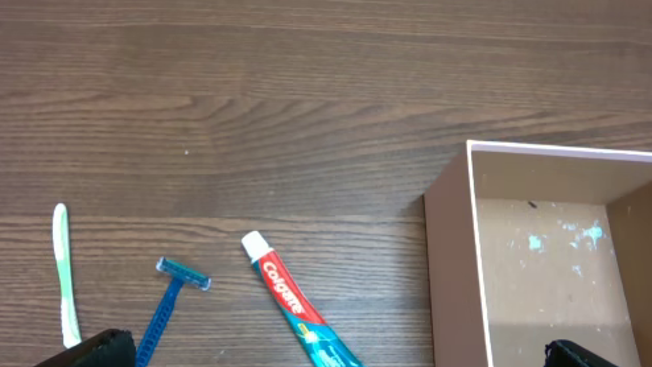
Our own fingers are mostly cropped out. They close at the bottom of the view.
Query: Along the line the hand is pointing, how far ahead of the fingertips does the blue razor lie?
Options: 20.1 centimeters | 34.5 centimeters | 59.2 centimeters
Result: 20.1 centimeters
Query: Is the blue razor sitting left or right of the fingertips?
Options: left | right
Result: left
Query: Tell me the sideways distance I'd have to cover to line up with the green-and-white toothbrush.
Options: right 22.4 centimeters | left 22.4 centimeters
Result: left 22.4 centimeters
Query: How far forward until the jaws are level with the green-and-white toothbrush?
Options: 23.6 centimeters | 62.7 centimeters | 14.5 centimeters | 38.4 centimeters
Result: 23.6 centimeters
